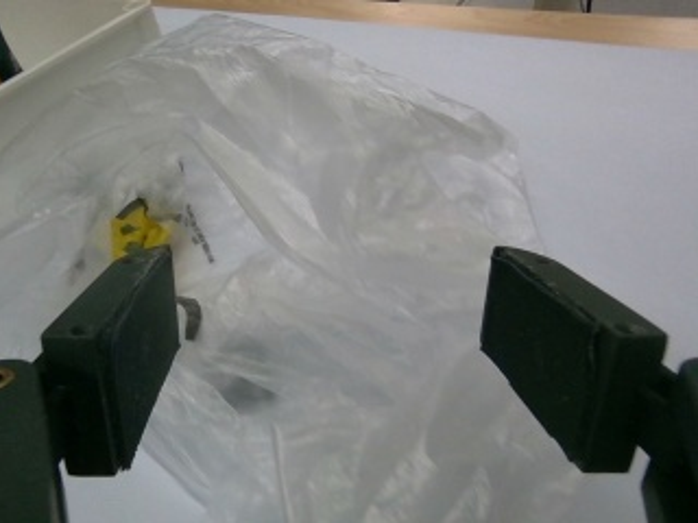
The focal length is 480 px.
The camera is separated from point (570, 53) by 0.347 m.
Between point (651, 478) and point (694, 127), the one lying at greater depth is point (694, 127).
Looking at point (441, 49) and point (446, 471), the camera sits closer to point (446, 471).
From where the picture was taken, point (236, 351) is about 0.201 m away.
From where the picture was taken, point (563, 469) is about 0.166 m away.
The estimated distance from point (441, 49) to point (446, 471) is 0.319 m.
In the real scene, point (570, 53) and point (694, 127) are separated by 0.107 m, point to point.
